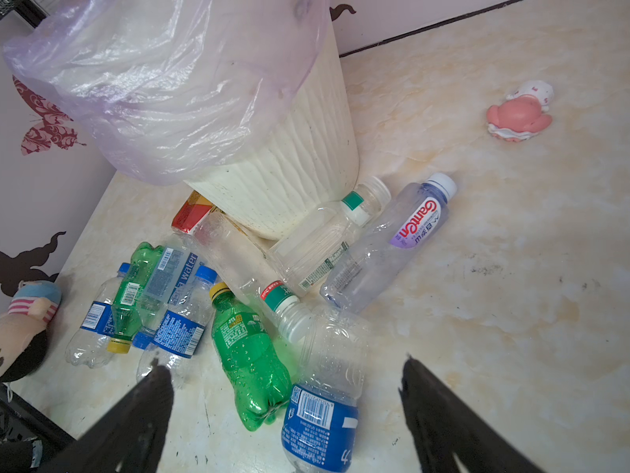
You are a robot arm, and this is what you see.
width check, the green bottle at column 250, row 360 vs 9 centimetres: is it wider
No.
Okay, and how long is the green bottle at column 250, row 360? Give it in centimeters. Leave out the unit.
14.8
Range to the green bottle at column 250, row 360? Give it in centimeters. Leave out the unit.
28.2
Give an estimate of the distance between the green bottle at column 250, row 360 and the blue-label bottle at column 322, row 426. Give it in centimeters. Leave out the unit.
9.5
